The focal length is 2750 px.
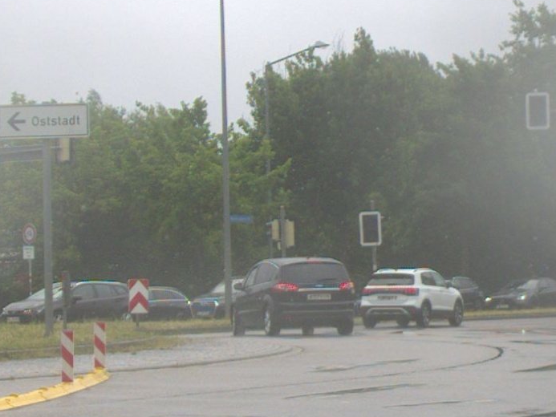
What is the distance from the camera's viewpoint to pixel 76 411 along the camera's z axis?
23.6 meters

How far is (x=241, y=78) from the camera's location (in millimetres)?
36921

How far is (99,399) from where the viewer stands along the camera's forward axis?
26369mm

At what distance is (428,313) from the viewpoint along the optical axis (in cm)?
7182

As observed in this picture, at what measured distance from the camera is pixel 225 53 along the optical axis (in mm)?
36913
